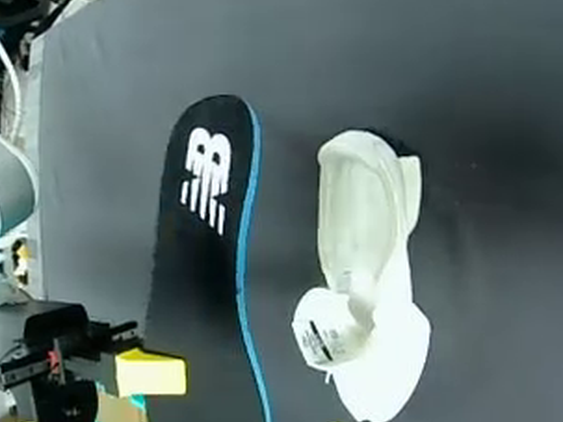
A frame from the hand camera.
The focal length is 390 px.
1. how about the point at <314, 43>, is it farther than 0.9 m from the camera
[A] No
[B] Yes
A
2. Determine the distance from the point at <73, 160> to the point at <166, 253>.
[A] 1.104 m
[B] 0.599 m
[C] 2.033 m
B
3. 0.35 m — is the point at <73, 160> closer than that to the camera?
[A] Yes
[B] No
B
